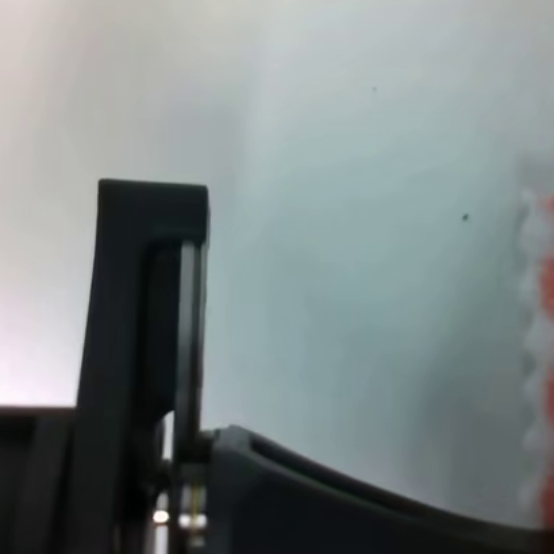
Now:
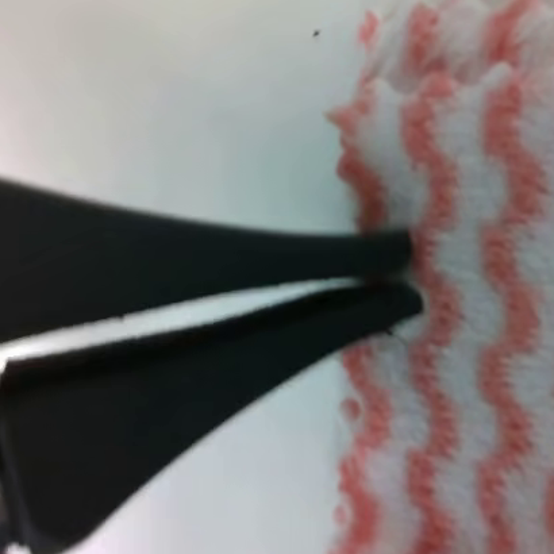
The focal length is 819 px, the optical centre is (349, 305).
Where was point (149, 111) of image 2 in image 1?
[297, 279]
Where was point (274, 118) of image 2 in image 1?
[421, 286]
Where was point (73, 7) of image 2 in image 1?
[227, 186]
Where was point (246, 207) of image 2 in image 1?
[391, 369]
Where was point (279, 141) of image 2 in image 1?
[425, 307]
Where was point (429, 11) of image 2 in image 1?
out of view
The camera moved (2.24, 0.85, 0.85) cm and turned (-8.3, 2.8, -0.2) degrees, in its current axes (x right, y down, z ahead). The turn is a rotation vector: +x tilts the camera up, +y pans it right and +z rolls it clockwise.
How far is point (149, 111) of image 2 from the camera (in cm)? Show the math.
In image 1: (297, 279)
Lens distortion: small
With the camera's turn undone = (297, 279) rotated by (8.3, -2.8, 0.2) degrees = (256, 158)
Disparity in x = 256 - 149 = 107 px
Pixels from centre = 256 - 349 = -93 px
Depth = (focal length × move right - pixels from centre × move ahead) / disparity = (819 × 2.24 - (-93) × 0.85) / 107 = (1834.56 - (-79.05)) / 107 = 1913.61 / 107 = 17.9 cm
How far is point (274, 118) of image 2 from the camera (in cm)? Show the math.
In image 1: (421, 286)
Lens distortion: small
With the camera's turn undone = (421, 286) rotated by (8.3, -2.8, 0.2) degrees = (382, 166)
Disparity in x = 382 - 274 = 108 px
Pixels from centre = 382 - 349 = 33 px
Depth = (focal length × move right - pixels from centre × move ahead) / disparity = (819 × 2.24 - 33 × 0.85) / 108 = (1834.56 - 28.05) / 108 = 1806.51 / 108 = 16.7 cm
